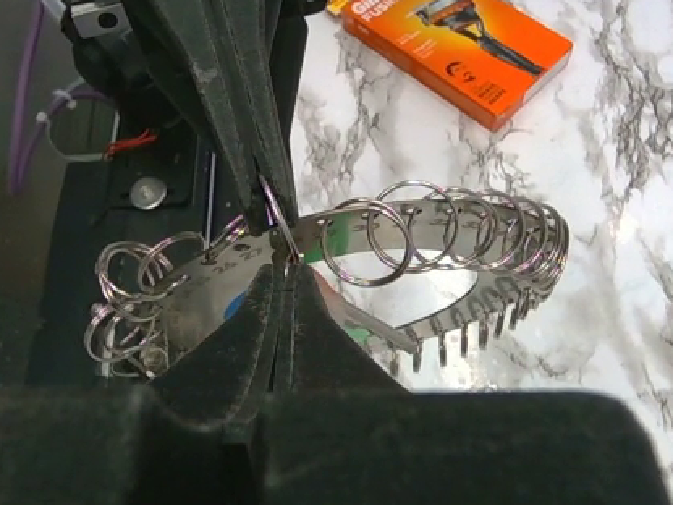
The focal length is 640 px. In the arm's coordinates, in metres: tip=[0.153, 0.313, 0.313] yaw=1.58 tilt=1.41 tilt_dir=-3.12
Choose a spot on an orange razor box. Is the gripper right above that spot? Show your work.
Orange razor box: pixel (444, 29)
Spot straight below the gripper: (344, 464)
Gap right in the image: about 0.098 m
Gap up in the image: about 0.341 m
Image right, in the arm's axes = (cos(yaw), sin(yaw)) = (cos(1.58), sin(1.58)) = (-0.009, 1.000)
Image up, in the arm's axes = (-sin(yaw), cos(yaw)) = (-1.000, -0.009)
Move = gap right * image right + gap up * image up = 0.098 * (-0.009, 1.000) + 0.341 * (-1.000, -0.009) = (-0.342, 0.095) m
New position = tip + move = (0.153, 0.313) + (-0.342, 0.095) = (-0.189, 0.408) m
Length of the move = sqrt((-0.342)^2 + 0.095^2) = 0.355 m
Lined up (within 0.02 m)? 0.355 >= 0.02, so no
